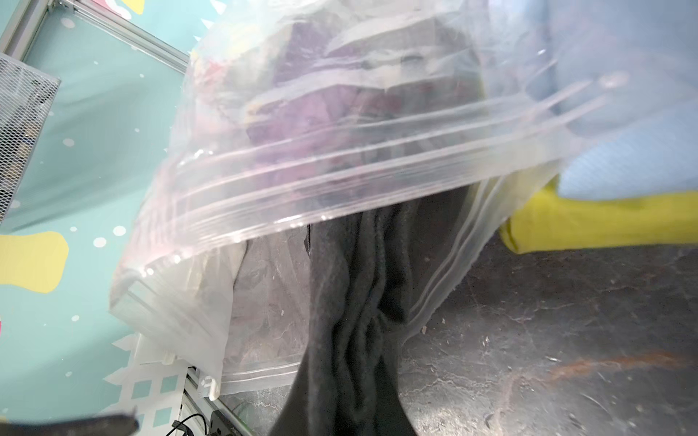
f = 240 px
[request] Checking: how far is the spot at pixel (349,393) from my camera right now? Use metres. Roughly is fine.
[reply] 0.06 m
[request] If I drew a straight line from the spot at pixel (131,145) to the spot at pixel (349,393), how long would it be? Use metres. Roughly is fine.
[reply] 0.75 m
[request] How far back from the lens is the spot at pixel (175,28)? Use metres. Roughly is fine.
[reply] 0.60 m
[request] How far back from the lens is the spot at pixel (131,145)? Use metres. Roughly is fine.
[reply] 0.58 m
